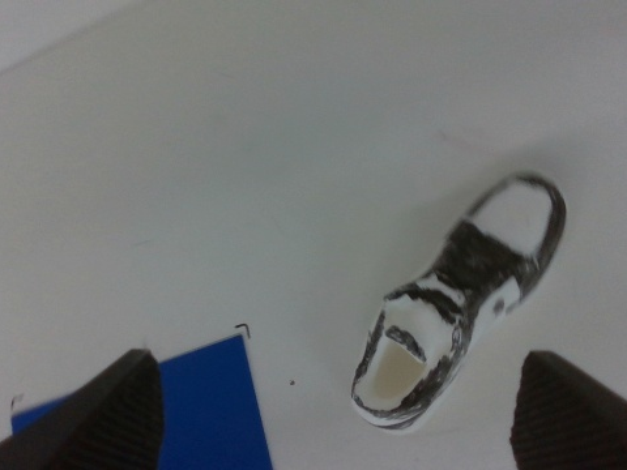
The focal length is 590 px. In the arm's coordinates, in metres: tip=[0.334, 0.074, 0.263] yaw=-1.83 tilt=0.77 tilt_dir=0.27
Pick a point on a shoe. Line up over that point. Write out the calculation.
Shoe: pixel (456, 307)
Spot straight below the gripper: (509, 405)
Offset right in the picture ≈ -0.012 m
Offset up in the picture ≈ 0.045 m
Picture right, in the arm's axes = (cos(yaw), sin(yaw)) = (cos(-1.83), sin(-1.83)) = (-0.256, -0.967)
Picture up, in the arm's axes = (-sin(yaw), cos(yaw)) = (0.967, -0.256)
Move = offset right × picture right + offset up × picture up = -0.012 × (-0.256, -0.967) + 0.045 × (0.967, -0.256) = (0.047, 0.000) m
New position = tip + move = (0.334, 0.074) + (0.047, 0.000) = (0.381, 0.074) m
Distance to move = √(0.047² + 0.000²) = 0.047 m
Already lined up (within 0.02 m)? 0.047 ≥ 0.02, so no
